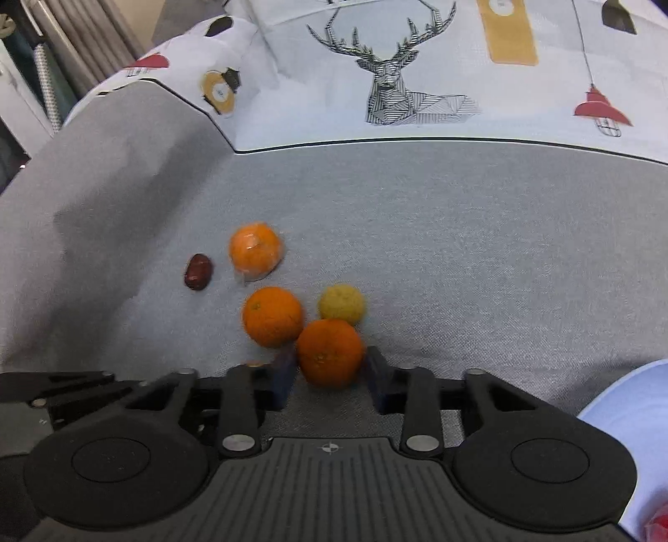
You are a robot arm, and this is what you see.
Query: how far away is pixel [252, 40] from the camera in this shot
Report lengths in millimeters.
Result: Close to 332 mm.
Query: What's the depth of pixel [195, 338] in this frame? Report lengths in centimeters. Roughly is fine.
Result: The depth is 22 cm.
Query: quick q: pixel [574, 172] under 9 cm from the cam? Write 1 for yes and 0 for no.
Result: 0
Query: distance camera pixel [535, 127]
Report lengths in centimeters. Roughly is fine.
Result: It's about 23 cm away.
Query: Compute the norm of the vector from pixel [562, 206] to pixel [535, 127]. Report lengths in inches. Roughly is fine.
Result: My estimate is 4 in.
